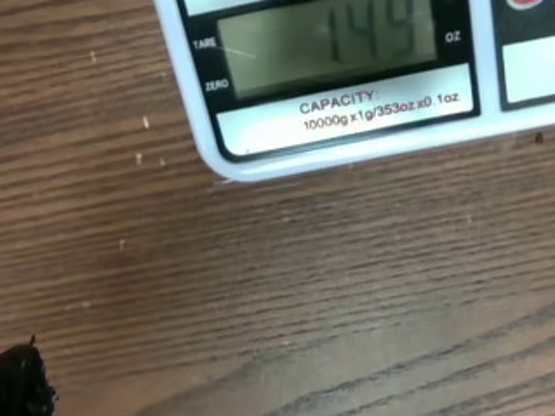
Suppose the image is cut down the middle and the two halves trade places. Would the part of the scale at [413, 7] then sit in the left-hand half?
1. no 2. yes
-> 2
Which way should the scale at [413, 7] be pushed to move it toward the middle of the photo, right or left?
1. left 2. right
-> 1
